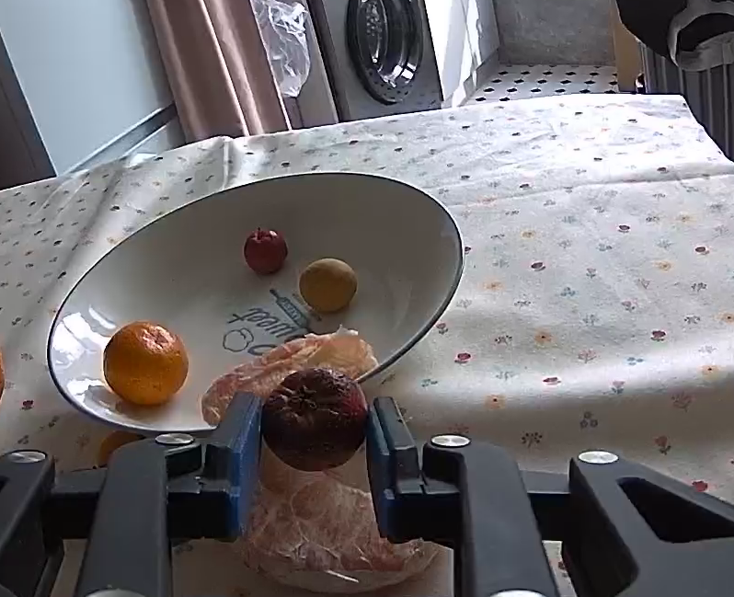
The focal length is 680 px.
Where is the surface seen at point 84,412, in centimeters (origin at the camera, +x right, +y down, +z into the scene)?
(-11.6, 4.9, 26.4)

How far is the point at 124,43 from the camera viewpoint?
1.176m

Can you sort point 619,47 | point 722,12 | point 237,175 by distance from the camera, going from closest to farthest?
point 237,175, point 722,12, point 619,47

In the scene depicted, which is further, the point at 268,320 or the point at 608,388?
the point at 268,320

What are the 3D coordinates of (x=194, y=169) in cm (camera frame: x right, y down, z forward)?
(-14.6, -10.9, 56.3)

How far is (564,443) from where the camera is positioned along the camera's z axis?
0.830 ft

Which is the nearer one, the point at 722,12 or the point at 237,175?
the point at 237,175

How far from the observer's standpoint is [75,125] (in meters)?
1.104

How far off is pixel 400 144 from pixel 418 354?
0.797 feet

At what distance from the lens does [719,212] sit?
35.1 centimetres

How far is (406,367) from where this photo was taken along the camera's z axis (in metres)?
0.310

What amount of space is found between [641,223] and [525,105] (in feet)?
0.689

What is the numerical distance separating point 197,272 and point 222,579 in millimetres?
203

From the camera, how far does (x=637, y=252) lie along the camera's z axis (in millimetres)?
339

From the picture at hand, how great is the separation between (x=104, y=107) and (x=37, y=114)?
155 mm

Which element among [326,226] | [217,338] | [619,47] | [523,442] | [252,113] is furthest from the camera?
[619,47]

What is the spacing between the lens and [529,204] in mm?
400

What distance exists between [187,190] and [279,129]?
99.4 centimetres

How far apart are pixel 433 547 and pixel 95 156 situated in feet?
3.659

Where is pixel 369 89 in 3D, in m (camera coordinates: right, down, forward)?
(0.011, -0.591, 1.888)

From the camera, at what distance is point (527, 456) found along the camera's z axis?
254mm

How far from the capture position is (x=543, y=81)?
8.255 ft

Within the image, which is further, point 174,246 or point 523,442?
point 174,246
